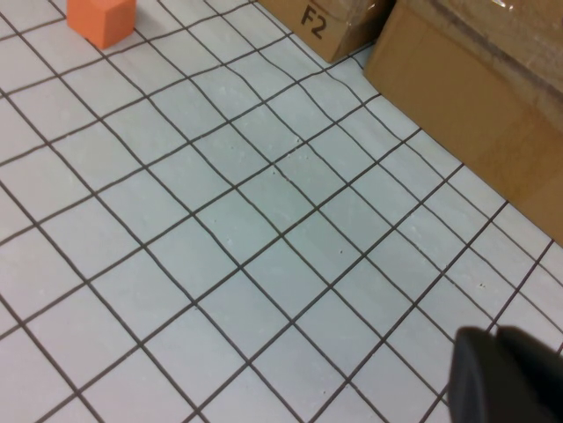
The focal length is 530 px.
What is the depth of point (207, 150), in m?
0.39
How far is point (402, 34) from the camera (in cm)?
43.5
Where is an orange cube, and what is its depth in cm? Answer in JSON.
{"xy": [102, 21], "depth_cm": 38.9}
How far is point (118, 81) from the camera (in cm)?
39.8
